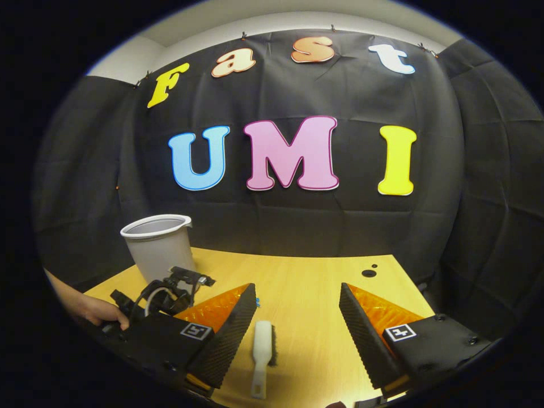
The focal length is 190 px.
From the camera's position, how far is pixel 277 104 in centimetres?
64.2

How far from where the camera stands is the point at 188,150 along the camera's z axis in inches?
29.28

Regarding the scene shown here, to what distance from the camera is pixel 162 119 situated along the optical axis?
74.9cm

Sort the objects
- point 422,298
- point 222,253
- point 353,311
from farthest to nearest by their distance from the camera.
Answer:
1. point 222,253
2. point 422,298
3. point 353,311

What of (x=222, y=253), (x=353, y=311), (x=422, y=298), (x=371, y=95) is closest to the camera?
(x=353, y=311)

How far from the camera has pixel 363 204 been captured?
636 millimetres

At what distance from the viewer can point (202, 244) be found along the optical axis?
832 mm

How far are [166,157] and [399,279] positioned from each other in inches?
45.29

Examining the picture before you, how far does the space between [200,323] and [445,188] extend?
3.068ft

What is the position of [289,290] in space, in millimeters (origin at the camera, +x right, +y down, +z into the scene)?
(45, 297, 490)

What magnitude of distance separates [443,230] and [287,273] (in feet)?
2.496

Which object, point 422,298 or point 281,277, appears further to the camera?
point 281,277

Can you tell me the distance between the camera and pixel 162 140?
76.7 centimetres

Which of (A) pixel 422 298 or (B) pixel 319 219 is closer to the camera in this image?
(A) pixel 422 298

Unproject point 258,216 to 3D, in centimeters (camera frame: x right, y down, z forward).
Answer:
(-5.5, 5.9, 73.8)

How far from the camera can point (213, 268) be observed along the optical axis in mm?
636

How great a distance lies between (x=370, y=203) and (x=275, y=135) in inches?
18.87

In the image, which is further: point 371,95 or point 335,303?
point 371,95

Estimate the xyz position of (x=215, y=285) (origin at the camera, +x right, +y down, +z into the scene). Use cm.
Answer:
(-19.2, 29.6, 51.4)

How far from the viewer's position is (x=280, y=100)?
0.636 metres

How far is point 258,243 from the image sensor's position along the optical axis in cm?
76.4

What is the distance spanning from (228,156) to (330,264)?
63.9 centimetres

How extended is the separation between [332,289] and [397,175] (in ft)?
1.781
